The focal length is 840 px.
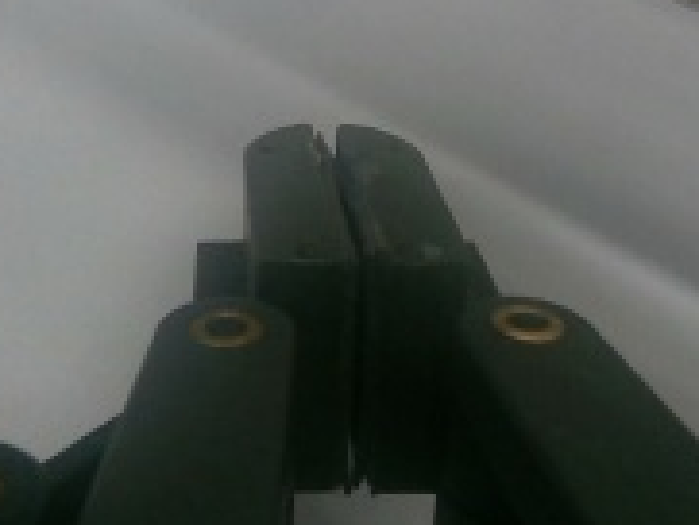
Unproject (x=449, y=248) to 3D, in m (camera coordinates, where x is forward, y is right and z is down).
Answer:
(0.083, 0.010, -0.001)

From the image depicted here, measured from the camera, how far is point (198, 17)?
13.4 cm

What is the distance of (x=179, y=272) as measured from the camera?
0.376ft

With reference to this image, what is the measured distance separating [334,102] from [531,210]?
3.3cm

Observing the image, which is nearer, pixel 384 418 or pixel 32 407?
pixel 384 418

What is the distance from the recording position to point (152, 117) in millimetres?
125

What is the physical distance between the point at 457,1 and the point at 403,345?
0.075 meters

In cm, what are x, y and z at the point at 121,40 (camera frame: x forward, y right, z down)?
(13.1, -3.7, -3.6)

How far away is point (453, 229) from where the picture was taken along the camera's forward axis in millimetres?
87

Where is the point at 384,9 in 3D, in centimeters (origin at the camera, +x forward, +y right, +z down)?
(13.5, 0.5, -4.1)

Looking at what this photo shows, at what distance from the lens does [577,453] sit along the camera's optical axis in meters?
0.062

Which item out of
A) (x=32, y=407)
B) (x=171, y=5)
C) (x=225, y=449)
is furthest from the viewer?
(x=171, y=5)

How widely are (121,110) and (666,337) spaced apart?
0.083 meters

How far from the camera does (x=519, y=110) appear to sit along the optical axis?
0.128 meters

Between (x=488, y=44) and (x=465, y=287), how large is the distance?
0.208 ft

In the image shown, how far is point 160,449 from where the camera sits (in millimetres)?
61

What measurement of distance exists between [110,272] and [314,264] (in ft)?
0.147

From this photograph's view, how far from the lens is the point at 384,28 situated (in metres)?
0.134

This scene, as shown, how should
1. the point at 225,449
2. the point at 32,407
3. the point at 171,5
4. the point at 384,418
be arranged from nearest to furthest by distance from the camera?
the point at 225,449 → the point at 384,418 → the point at 32,407 → the point at 171,5

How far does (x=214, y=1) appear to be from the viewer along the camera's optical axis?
0.443 feet

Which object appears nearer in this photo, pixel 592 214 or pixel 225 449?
pixel 225 449
